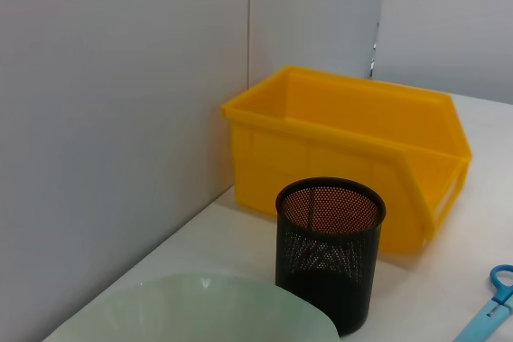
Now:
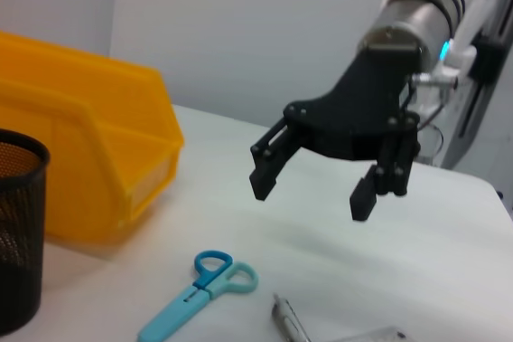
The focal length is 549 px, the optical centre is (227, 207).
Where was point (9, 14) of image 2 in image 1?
[306, 43]
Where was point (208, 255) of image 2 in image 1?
[502, 269]
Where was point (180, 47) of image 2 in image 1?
[449, 32]
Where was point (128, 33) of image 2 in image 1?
[396, 24]
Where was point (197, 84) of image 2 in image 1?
[466, 66]
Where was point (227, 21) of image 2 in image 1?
[502, 2]
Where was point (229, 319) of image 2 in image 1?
out of view
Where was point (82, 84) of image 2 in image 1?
[378, 110]
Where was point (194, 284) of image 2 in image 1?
[494, 299]
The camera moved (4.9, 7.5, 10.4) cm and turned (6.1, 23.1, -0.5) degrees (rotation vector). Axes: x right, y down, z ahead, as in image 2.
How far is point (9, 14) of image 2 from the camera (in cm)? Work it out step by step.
Same point in image 1: (306, 43)
Lens distortion: small
With the camera's turn undone = (306, 43) rotated by (-6.1, -23.1, 0.5) degrees = (83, 102)
Parallax in y = 102 - 14 = 88 px
Pixels from centre = 102 - 207 = -105 px
Depth = (focal length × move down - pixels from centre × move ahead) / parallax = (549 × 7.5 - (-105) × 10.4) / 88 = (4117.5 - (-1092)) / 88 = 5209.5 / 88 = 59.2 cm
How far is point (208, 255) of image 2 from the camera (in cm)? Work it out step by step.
Same point in image 1: (502, 269)
Lens distortion: small
With the camera's turn undone = (502, 269) rotated by (-6.1, -23.1, 0.5) degrees = (262, 321)
Parallax in y = 321 - 255 = 66 px
Pixels from centre = 321 - 207 = 114 px
Depth = (focal length × move down - pixels from centre × move ahead) / parallax = (549 × 7.5 - 114 × 10.4) / 66 = (4117.5 - 1185.6) / 66 = 2931.9 / 66 = 44.4 cm
